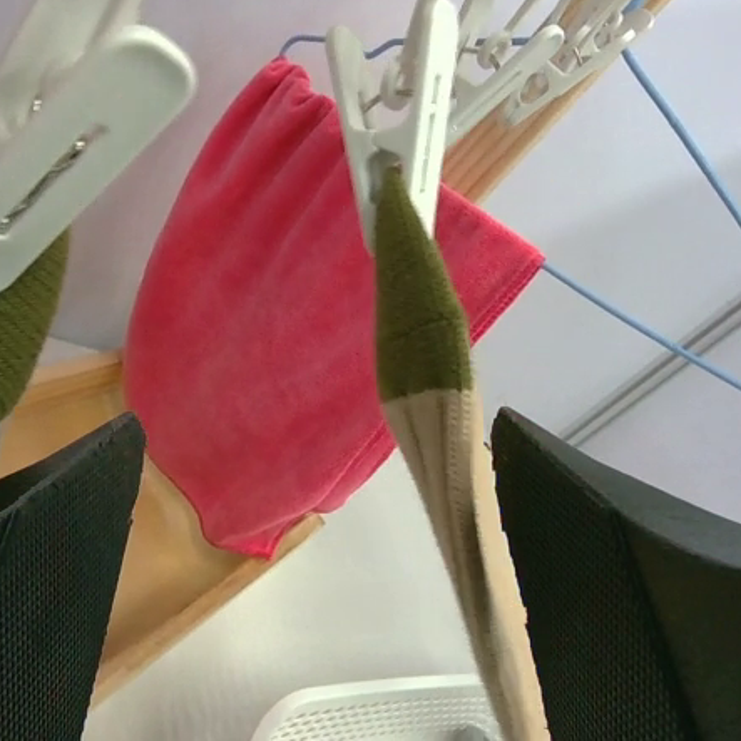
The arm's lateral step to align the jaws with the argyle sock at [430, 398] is 1 inch right.
